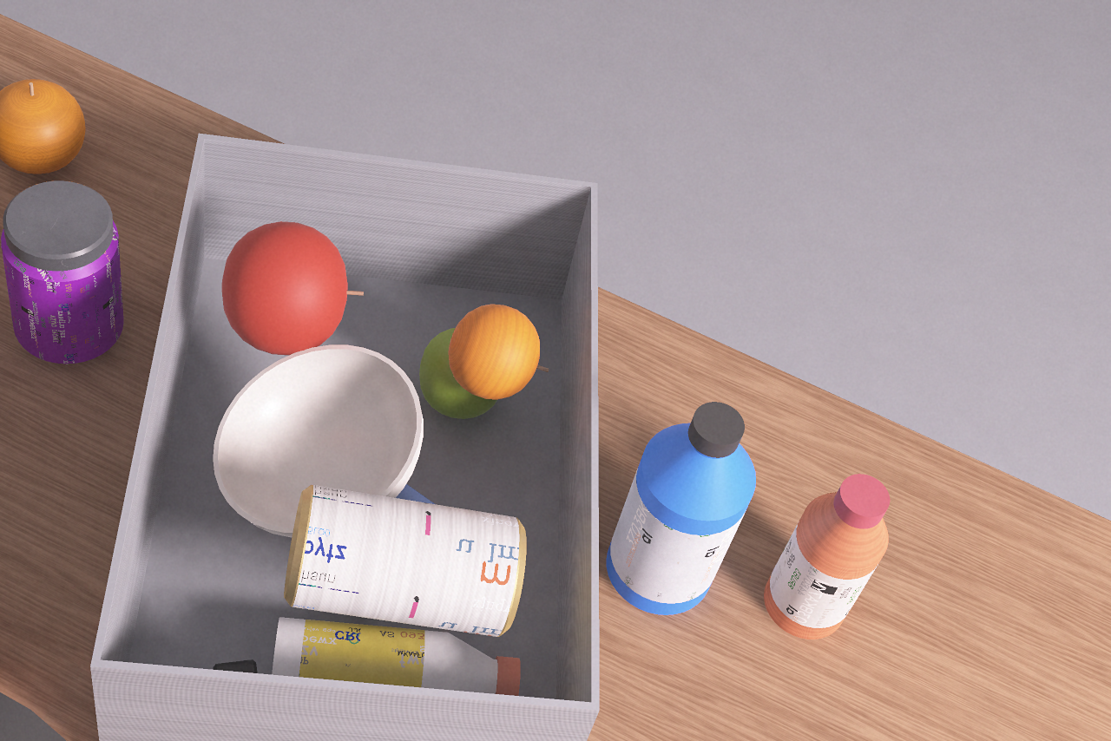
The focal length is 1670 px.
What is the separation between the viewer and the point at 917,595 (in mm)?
1090

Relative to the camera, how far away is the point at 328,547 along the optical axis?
868 millimetres

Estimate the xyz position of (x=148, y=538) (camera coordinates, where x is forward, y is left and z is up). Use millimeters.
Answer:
(1003, 244, -101)

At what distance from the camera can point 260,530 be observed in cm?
103.6

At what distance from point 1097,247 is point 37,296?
1.930m

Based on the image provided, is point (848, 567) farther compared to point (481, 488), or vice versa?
point (481, 488)

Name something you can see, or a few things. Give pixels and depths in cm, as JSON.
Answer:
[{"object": "jar", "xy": [62, 272], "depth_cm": 101.9}, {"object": "can", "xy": [405, 561], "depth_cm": 87.5}]

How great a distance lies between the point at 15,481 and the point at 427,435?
26.0cm

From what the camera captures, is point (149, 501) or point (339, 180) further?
point (339, 180)

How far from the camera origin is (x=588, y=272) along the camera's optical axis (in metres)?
1.064

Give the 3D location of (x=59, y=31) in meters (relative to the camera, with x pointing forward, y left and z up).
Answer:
(2.485, 0.739, 0.505)

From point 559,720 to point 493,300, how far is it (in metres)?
0.383

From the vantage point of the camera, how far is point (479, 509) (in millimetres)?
1072

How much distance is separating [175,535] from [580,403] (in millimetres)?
262

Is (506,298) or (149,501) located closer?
(149,501)

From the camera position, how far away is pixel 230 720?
0.885 meters

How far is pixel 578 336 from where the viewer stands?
3.543 ft

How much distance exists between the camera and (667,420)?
1144 millimetres
